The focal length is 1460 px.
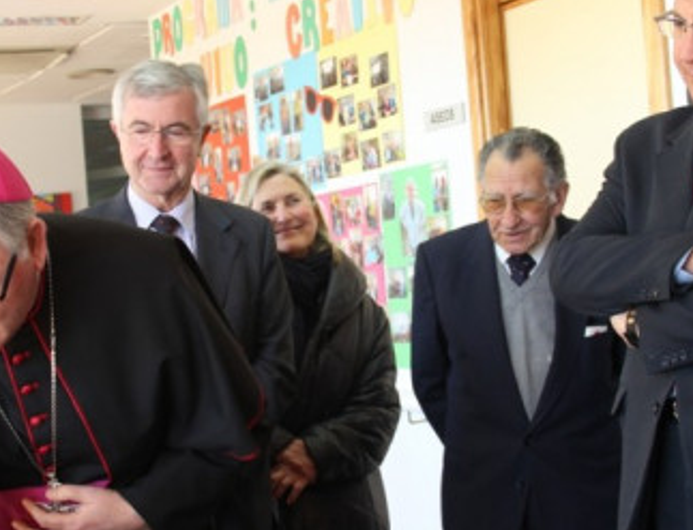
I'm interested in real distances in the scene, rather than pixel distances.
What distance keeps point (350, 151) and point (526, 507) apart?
2992 mm

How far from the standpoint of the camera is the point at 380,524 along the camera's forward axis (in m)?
3.73

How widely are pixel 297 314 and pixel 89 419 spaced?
61.3 inches

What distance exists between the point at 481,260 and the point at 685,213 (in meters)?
0.99

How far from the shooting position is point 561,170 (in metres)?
3.39

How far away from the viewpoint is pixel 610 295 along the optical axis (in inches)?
97.3

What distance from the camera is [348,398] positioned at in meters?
3.73

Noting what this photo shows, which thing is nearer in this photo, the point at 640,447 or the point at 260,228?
the point at 640,447

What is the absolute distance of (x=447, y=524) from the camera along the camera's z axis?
3431 mm

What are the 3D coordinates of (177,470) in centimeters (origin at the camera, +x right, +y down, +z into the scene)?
(-25, 31, 218)

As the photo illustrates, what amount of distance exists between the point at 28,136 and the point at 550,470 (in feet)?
31.1

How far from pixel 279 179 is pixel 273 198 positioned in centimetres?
6

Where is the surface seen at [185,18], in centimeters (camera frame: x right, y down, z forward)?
(-87, -133, 794)

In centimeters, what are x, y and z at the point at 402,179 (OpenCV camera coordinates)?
(22, -33, 567)

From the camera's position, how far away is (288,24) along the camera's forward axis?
6.59 meters

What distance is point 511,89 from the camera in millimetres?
5078

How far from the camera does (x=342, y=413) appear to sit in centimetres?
369

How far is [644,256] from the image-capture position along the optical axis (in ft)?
7.97

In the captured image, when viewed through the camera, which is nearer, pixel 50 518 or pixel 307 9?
pixel 50 518

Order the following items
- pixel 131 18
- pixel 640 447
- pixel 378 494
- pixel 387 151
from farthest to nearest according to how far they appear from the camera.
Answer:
pixel 131 18 > pixel 387 151 > pixel 378 494 > pixel 640 447

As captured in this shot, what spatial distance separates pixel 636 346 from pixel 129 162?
1.29 meters

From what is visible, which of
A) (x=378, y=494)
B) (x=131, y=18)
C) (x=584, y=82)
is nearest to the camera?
(x=378, y=494)
